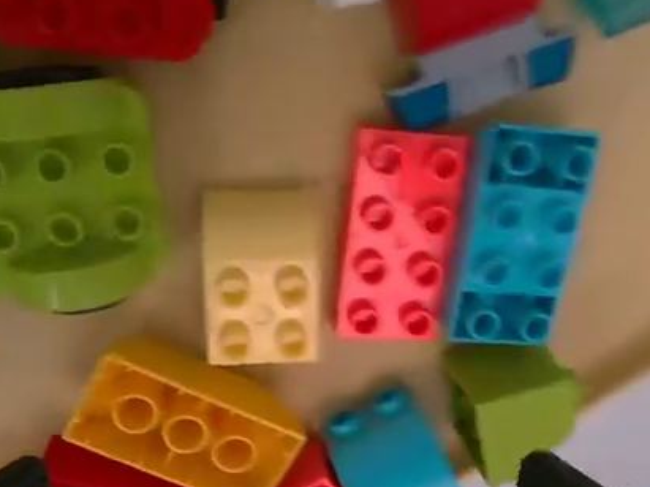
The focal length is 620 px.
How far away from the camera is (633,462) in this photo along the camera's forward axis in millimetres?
241

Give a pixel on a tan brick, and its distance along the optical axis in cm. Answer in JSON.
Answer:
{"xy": [261, 277], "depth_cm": 17.1}

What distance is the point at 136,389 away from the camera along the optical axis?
182 mm

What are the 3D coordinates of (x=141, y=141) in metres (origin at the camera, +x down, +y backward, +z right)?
(-0.027, -0.159, -0.048)

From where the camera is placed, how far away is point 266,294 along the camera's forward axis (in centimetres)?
17.1

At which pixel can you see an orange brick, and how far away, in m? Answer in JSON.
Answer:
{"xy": [185, 424], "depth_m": 0.186}

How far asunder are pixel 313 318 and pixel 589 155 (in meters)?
0.088

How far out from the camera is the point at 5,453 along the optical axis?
204 millimetres

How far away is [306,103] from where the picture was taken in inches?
7.15

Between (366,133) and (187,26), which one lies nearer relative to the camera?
(187,26)

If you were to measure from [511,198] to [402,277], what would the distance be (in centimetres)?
3.8

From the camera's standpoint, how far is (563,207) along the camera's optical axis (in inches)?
7.02

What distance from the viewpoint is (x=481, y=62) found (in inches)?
6.45

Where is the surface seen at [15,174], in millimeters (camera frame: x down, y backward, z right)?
(-18, -153, -79)

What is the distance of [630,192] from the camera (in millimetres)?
201

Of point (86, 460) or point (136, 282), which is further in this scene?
point (86, 460)

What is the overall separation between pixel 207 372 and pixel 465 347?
0.084m
